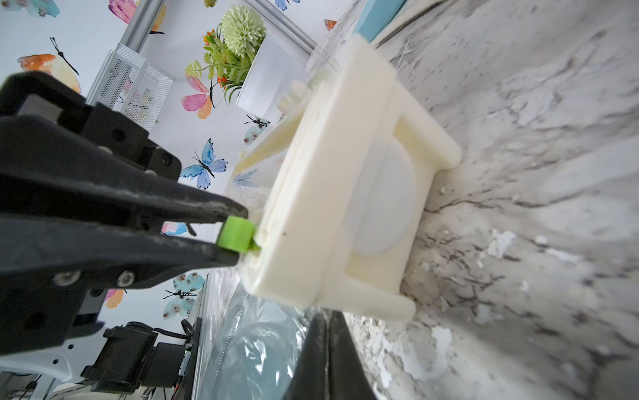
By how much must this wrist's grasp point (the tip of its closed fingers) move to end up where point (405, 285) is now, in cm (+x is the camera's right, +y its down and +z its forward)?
(4.2, -1.0, 1.7)

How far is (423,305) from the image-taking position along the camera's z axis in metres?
0.10

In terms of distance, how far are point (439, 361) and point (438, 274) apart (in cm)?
3.2

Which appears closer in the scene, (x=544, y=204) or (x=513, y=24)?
(x=544, y=204)

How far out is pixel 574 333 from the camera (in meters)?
0.06

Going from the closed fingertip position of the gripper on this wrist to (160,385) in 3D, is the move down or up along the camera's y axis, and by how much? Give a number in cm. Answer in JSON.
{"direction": "down", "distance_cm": 24.1}

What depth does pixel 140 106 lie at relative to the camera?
53.9 cm

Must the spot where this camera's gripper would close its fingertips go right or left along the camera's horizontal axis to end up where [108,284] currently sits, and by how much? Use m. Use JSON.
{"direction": "left", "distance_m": 0.085}

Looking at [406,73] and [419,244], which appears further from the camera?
[406,73]

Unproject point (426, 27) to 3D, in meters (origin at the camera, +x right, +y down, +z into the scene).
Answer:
(0.088, -0.133, 0.186)

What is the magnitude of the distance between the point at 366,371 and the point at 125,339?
449mm

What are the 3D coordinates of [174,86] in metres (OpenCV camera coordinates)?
(-0.406, -0.289, 0.617)

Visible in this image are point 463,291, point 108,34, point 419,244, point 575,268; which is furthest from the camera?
point 108,34

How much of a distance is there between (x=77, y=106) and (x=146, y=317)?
0.78 metres

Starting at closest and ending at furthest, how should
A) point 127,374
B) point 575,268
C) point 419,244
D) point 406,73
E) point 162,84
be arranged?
1. point 575,268
2. point 419,244
3. point 406,73
4. point 127,374
5. point 162,84

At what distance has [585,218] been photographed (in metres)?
0.07

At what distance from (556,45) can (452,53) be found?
0.201 ft

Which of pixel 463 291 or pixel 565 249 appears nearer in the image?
pixel 565 249

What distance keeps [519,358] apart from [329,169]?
0.08 meters

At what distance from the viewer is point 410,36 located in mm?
203

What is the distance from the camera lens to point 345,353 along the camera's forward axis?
70 millimetres

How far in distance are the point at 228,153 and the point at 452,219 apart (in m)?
0.70

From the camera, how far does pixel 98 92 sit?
512 mm

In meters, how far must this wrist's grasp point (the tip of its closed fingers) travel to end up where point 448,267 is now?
0.06

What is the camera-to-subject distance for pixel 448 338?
8.8 centimetres

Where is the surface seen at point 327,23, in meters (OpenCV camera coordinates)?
(0.019, -0.436, 0.596)

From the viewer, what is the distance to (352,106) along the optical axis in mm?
70
